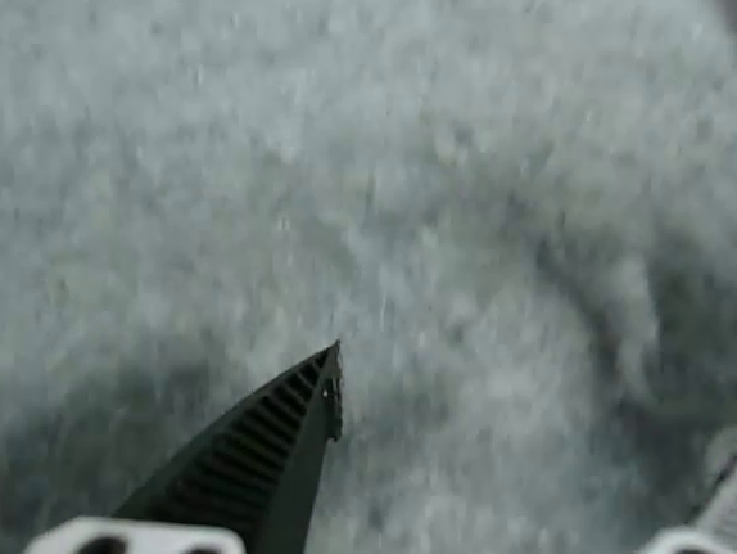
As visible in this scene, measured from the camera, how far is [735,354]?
18.0 cm

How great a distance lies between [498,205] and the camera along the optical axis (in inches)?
7.76

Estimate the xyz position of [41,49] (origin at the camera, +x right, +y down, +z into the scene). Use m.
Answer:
(-0.120, -0.084, 0.214)

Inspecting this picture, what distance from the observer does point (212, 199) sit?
190mm

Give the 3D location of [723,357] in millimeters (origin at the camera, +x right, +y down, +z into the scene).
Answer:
(110, 25, 179)

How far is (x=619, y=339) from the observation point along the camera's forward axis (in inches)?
7.05

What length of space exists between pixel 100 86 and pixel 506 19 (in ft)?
0.525

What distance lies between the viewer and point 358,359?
6.70 inches

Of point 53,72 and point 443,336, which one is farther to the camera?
point 53,72

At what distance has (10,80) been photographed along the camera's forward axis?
207 mm

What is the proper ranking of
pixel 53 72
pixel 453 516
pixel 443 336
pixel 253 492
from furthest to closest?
pixel 53 72, pixel 443 336, pixel 453 516, pixel 253 492

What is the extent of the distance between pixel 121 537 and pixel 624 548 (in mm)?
132

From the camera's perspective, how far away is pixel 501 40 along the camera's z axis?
233 millimetres

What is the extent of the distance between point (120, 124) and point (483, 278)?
13.5 centimetres

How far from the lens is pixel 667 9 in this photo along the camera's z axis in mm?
248

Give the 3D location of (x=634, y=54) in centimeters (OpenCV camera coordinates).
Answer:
(10.8, -9.0, 23.4)

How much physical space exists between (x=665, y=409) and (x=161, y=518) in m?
0.147

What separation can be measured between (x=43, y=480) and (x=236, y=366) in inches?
2.18

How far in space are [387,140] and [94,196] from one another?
0.325ft

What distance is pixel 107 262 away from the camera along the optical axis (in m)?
0.178

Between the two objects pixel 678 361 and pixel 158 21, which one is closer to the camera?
pixel 678 361

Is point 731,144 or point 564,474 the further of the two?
point 731,144

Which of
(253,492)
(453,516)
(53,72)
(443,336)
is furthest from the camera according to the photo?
(53,72)
